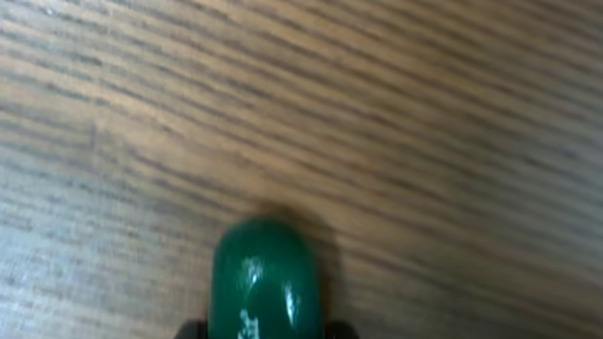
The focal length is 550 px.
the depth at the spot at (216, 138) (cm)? About 9.1cm from the camera.
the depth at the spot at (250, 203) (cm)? About 9.4cm from the camera.
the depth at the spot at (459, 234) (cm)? About 9.8cm from the camera.
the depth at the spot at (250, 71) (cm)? About 8.8cm from the camera.
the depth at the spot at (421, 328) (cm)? About 10.3cm from the camera.
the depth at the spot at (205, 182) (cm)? About 9.3cm from the camera.
